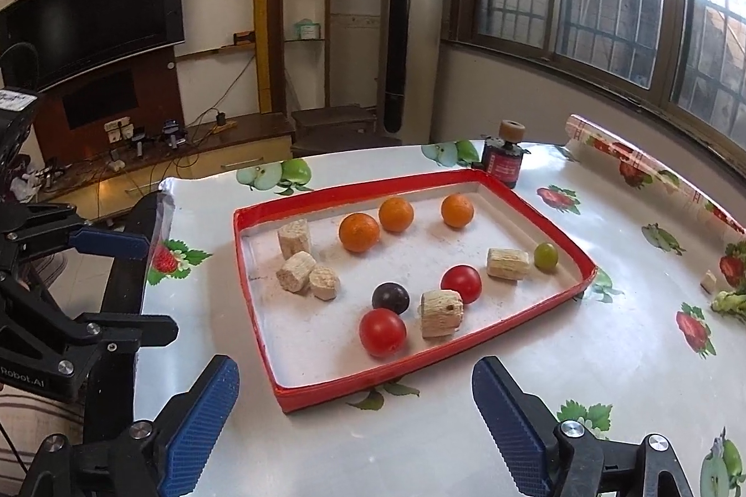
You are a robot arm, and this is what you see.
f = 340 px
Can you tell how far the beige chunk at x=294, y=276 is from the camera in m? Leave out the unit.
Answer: 0.261
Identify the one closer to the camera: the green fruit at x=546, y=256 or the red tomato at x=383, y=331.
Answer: red tomato
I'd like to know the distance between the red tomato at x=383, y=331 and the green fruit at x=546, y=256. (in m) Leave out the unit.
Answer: 0.186
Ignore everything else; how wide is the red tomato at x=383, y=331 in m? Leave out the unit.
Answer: 0.030
